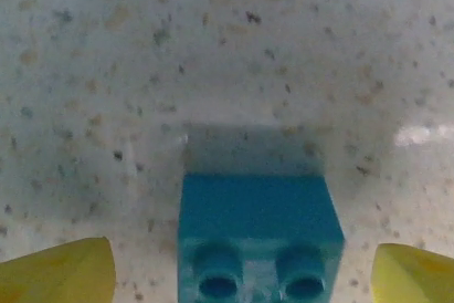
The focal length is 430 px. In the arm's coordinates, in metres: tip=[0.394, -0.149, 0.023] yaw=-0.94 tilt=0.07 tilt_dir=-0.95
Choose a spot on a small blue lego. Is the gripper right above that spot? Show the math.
Small blue lego: pixel (260, 262)
Spot straight below the gripper: (242, 264)
Offset right in the image ≈ 0.002 m
Offset up in the image ≈ 0.008 m
Image right, in the arm's axes = (cos(yaw), sin(yaw)) = (cos(-0.94), sin(-0.94)) = (0.590, -0.808)
Image up, in the arm's axes = (-sin(yaw), cos(yaw)) = (0.808, 0.590)
Move = offset right * image right + offset up * image up = 0.002 * (0.590, -0.808) + 0.008 * (0.808, 0.590) = (0.008, 0.003) m
Target = tip + move = (0.394, -0.149) + (0.008, 0.003) = (0.402, -0.146) m
Length of the move = sqrt(0.008^2 + 0.003^2) = 0.009 m
Lined up (within 0.02 m)? 0.009 < 0.02, so yes
